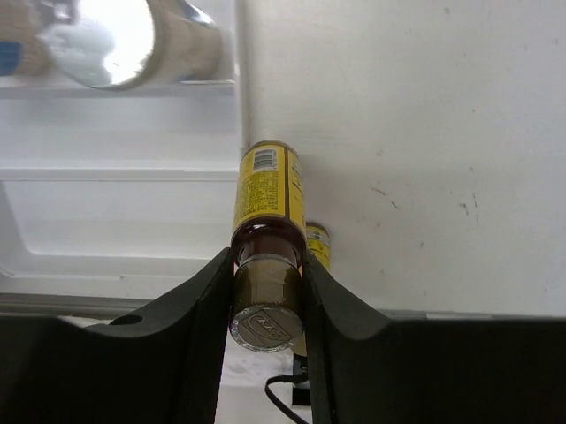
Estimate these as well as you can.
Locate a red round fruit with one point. not found
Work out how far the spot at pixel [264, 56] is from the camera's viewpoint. roughly 11.8 inches
